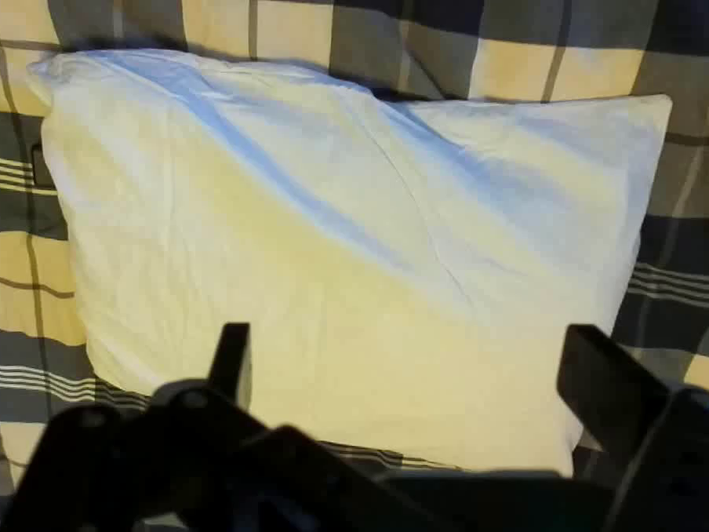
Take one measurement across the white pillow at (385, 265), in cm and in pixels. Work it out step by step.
Real size ≈ 59.2 cm
Edge pixels: (70, 237), (625, 287)
Apparent size = √((625 − 70)² + (287 − 237)²) = 557 px
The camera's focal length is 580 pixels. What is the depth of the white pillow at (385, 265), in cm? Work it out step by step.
Distance = focal length × real size ÷ apparent size = 580 × 59.2 ÷ 557 = 61.6 cm
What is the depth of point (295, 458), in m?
0.091
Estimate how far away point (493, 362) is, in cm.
60.3
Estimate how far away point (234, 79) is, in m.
0.574
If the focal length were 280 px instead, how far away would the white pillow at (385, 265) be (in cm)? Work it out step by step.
Distance = focal length × real size ÷ apparent size = 280 × 59.2 ÷ 557 = 29.8 cm
